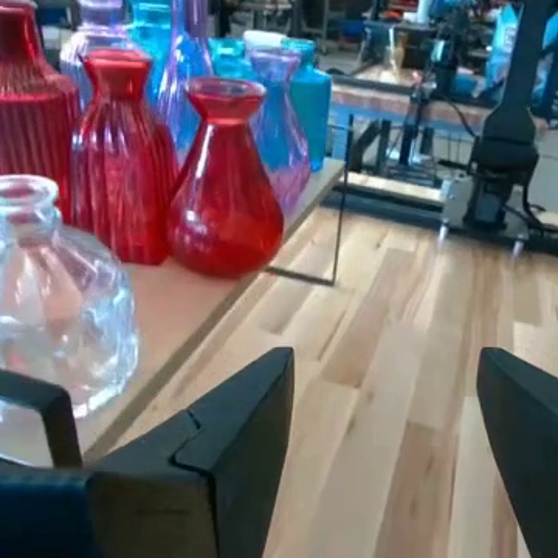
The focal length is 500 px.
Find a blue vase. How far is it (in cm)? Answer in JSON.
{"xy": [310, 82], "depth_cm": 42.9}
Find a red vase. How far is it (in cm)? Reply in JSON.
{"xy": [121, 140], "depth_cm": 26.6}
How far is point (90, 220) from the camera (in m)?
0.281
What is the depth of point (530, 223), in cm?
73.3
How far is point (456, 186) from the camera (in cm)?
85.2
